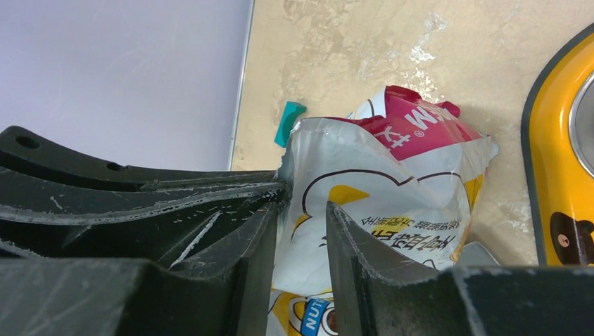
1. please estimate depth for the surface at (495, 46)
about 0.328 metres
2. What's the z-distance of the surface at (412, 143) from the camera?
about 0.200 metres
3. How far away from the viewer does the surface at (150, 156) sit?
about 0.596 metres
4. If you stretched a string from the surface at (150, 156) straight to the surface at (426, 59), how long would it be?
about 0.508 metres
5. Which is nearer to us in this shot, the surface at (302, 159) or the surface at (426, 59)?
the surface at (302, 159)
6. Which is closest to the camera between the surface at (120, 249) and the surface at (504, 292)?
the surface at (504, 292)
